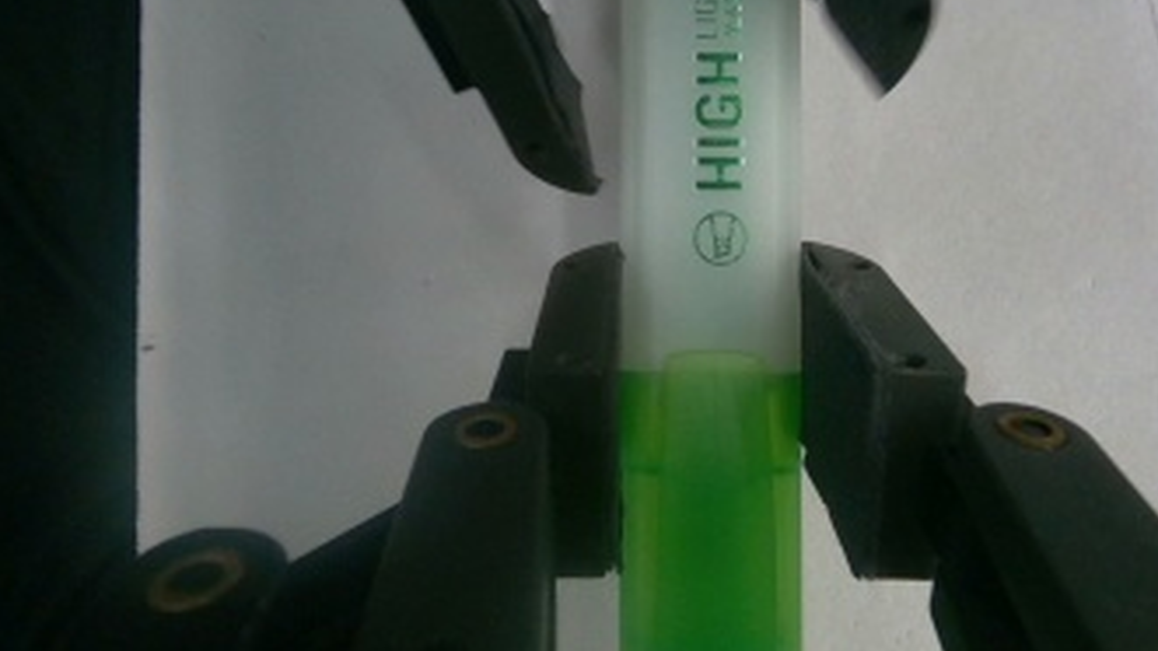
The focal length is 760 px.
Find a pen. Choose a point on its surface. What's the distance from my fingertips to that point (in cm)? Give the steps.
Where the fingertips would meet: pixel (702, 309), depth ≈ 11.2 cm
Pen: pixel (711, 589), depth ≈ 7.7 cm
Ahead = object depth - fingertip depth = 7.7 - 11.2 = -3.5 cm
Right of the fingertips ≈ -0.2 cm
Down from the fingertips ≈ 2.6 cm
Distance = sqrt(ahead^2 + right^2 + down^2) = sqrt((-3.5)^2 + (-0.2)^2 + 2.6^2) = 4.4 cm
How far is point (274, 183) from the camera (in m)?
0.14
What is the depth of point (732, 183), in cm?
8.2
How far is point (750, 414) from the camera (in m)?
0.08
